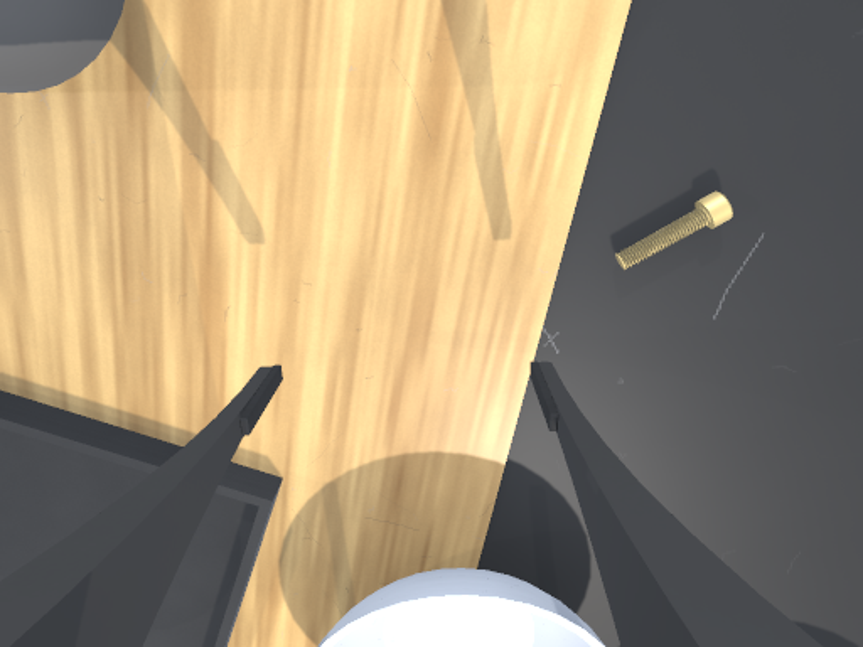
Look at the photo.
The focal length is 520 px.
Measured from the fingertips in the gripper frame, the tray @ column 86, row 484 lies 121 millimeters to the left, 63 millimeters down and 30 millimeters forward.
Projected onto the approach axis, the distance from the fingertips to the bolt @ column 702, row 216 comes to 29 millimeters.
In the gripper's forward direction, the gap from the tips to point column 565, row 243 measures 36 millimeters.
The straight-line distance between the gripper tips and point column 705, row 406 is 113 millimeters.
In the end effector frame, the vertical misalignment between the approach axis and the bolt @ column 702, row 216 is 36 millimeters up.
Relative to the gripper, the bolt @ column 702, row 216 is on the right.
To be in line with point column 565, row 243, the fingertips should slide 48 millimeters to the right.
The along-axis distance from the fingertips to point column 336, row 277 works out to 33 millimeters.
